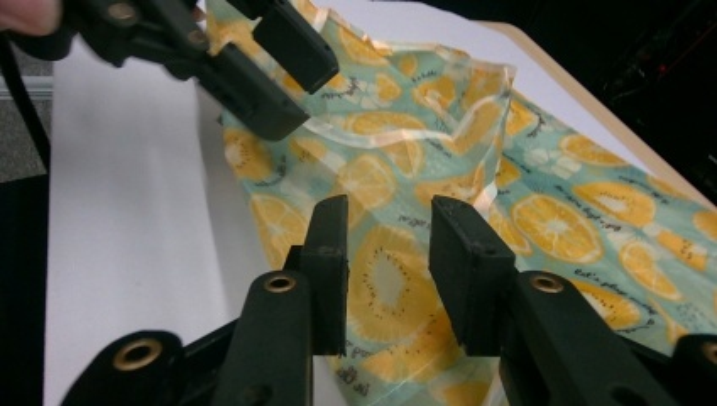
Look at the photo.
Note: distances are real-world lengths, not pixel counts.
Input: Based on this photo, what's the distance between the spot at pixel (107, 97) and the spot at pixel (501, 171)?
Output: 275 mm.
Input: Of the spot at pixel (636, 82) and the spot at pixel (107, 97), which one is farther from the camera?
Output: The spot at pixel (636, 82).
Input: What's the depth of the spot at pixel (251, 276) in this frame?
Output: 201 mm.
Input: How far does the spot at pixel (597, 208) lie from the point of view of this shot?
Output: 225 mm.
